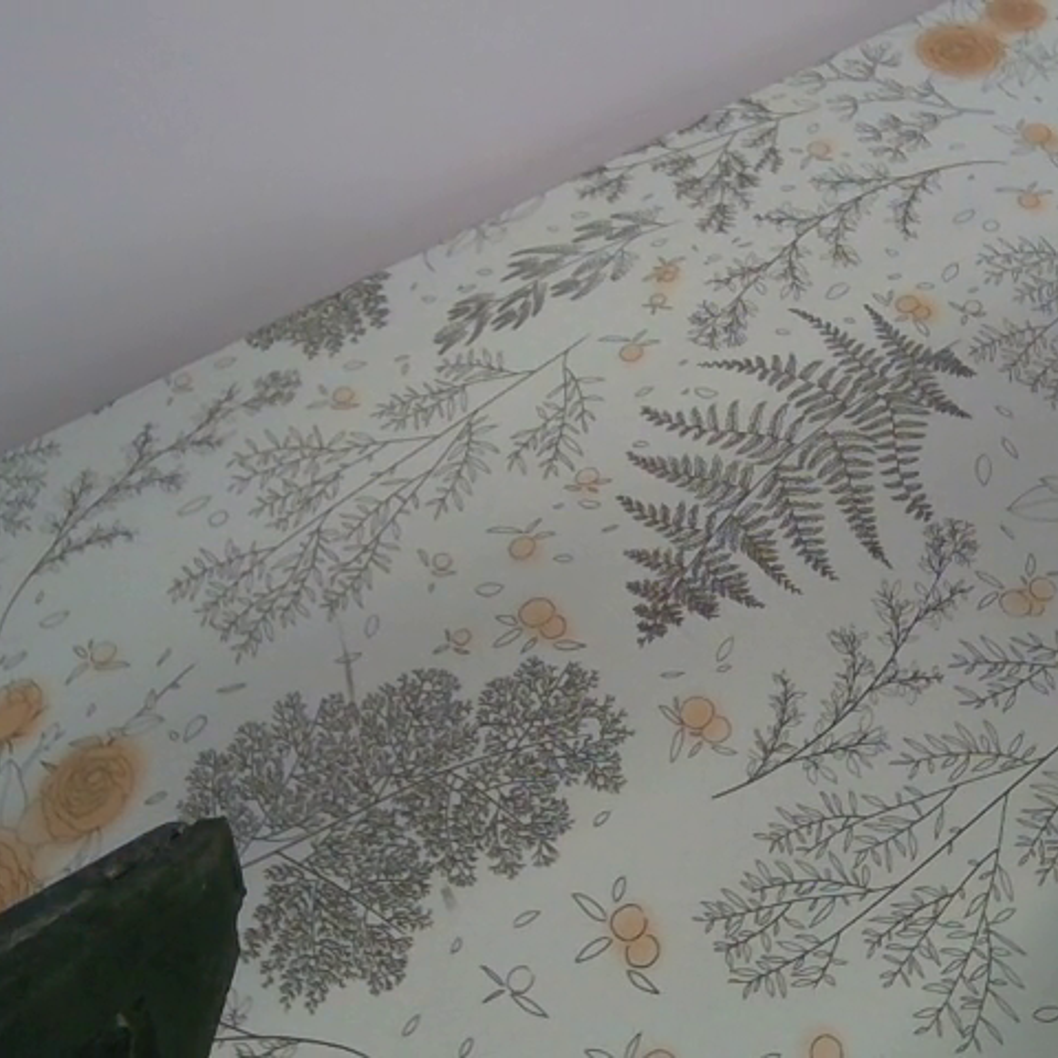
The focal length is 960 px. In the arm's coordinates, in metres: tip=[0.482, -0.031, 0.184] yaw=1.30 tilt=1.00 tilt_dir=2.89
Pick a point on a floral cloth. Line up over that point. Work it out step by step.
Floral cloth: pixel (832, 527)
Going straight down, the gripper lands at: (707, 1022)
Error right in the image ~ 0.044 m
Error up in the image ~ 0.144 m
Image right, in the arm's axes = (cos(yaw), sin(yaw)) = (cos(1.30), sin(1.30)) = (0.267, 0.964)
Image up, in the arm's axes = (-sin(yaw), cos(yaw)) = (-0.964, 0.267)
Move = error right * image right + error up * image up = 0.044 * (0.267, 0.964) + 0.144 * (-0.964, 0.267) = (-0.127, 0.081) m
Goal = tip + move = (0.482, -0.031) + (-0.127, 0.081) = (0.355, 0.050) m
Length of the move = sqrt((-0.127)**2 + 0.081**2) = 0.151 m
Already lined up (within 0.02 m)? 0.151 >= 0.02, so no
